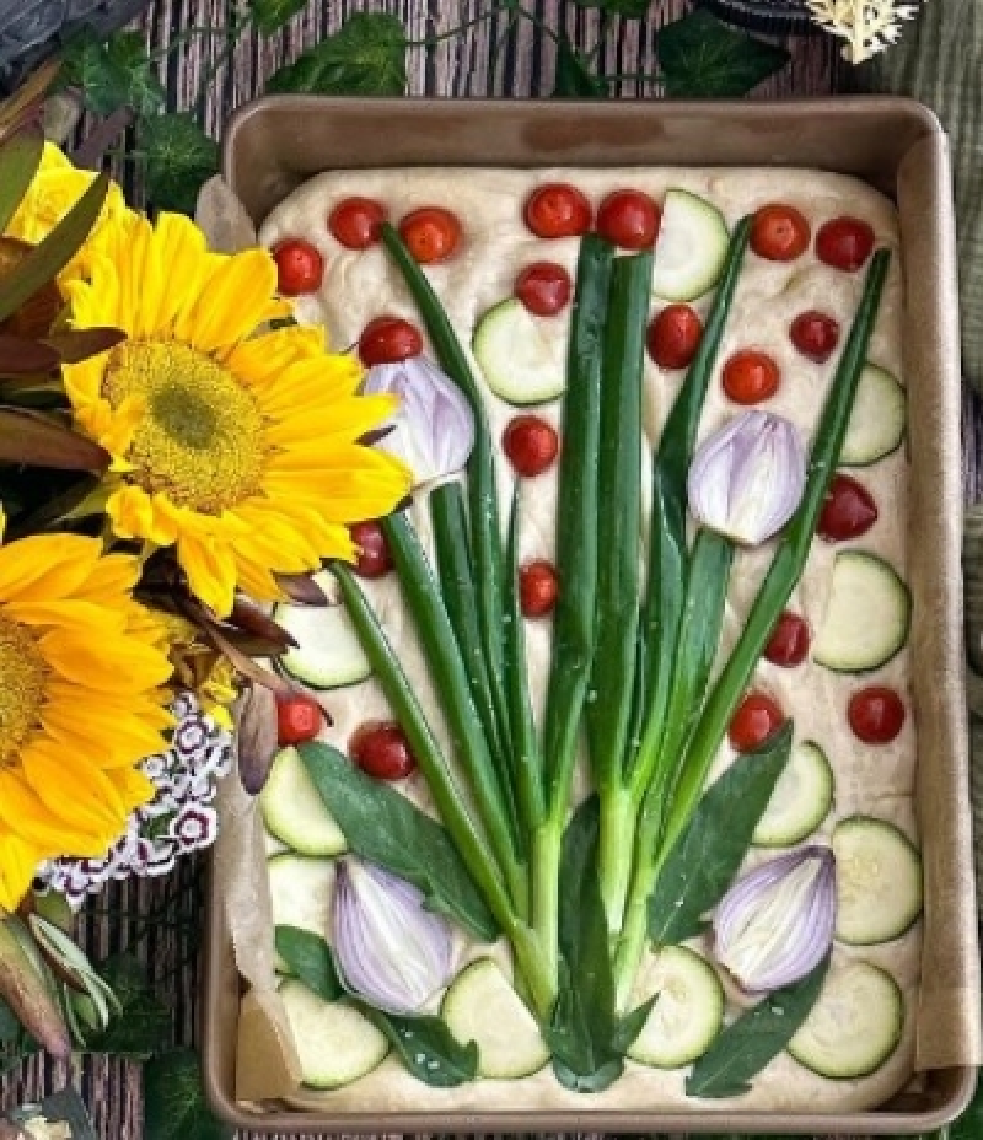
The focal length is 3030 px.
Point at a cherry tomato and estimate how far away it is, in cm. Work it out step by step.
Location: (556, 212)
Edges: (527, 207), (591, 214)
Size in the image = √((591 - 527)² + (214 - 207)²) = 64 px
Actual size ≈ 2.4 cm
Depth = focal length × actual size / size in the image = 3030 × 2.4 / 64 = 113.6 cm
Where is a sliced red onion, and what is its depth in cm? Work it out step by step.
Location: (387, 939)
Edges: (347, 858), (421, 1008)
Size in the image = √((421 - 347)² + (1008 - 858)²) = 167 px
Actual size ≈ 5.9 cm
Depth = focal length × actual size / size in the image = 3030 × 5.9 / 167 = 107.0 cm
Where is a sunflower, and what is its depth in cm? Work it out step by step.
Location: (222, 416)
Edges: (114, 229), (315, 568)
Size in the image = √((315 - 114)² + (568 - 229)²) = 394 px
Actual size ≈ 11.2 cm
Depth = focal length × actual size / size in the image = 3030 × 11.2 / 394 = 86.1 cm
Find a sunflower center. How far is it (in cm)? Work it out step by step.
Location: (190, 426)
Edges: (133, 342), (239, 502)
Size in the image = √((239 - 133)² + (502 - 342)²) = 192 px
Actual size ≈ 5.4 cm
Depth = focal length × actual size / size in the image = 3030 × 5.4 / 192 = 85.2 cm
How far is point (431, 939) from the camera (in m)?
1.07
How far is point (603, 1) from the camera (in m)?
1.14
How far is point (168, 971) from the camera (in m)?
1.12
